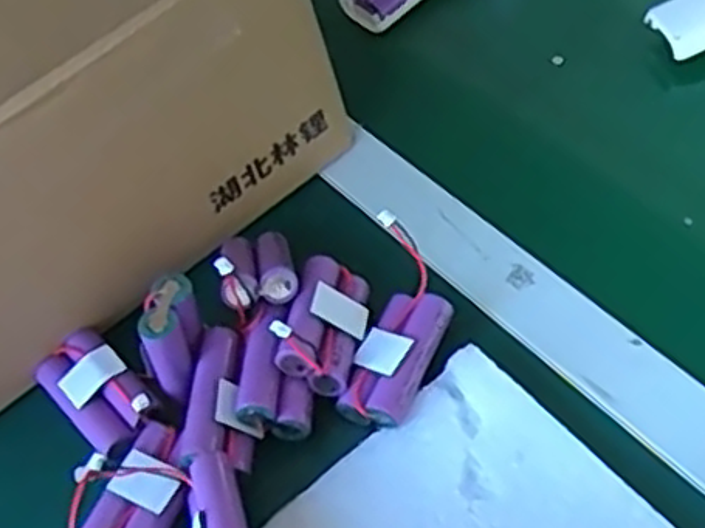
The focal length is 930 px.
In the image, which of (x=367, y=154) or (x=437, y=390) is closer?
(x=437, y=390)

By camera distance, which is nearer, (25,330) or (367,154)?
(25,330)

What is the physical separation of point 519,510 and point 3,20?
0.281 metres

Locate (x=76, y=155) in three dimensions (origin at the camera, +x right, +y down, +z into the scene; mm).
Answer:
(-120, -48, 414)

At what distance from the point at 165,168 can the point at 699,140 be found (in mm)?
570

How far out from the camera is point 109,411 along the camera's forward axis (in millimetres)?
464

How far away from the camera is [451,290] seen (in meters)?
0.458

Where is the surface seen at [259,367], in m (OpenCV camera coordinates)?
(-0.043, 0.048, 0.440)

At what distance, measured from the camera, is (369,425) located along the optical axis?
0.441 meters

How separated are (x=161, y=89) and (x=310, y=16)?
9.0 centimetres

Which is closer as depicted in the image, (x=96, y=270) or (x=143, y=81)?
(x=143, y=81)

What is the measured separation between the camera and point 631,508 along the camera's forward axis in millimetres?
389

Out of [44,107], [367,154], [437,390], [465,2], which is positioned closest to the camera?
[44,107]

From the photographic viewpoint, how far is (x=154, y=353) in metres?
0.430

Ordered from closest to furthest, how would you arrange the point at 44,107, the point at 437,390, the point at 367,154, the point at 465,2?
the point at 44,107
the point at 437,390
the point at 367,154
the point at 465,2

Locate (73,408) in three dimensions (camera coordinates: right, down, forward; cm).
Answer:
(-13.3, 6.9, 46.1)

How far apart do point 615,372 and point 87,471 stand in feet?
0.793

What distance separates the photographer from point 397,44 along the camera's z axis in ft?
2.067

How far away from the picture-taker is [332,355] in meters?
0.440

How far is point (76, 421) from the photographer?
461 mm

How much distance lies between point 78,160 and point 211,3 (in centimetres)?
9.0

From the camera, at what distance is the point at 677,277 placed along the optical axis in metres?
0.935

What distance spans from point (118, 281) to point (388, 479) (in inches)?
6.75
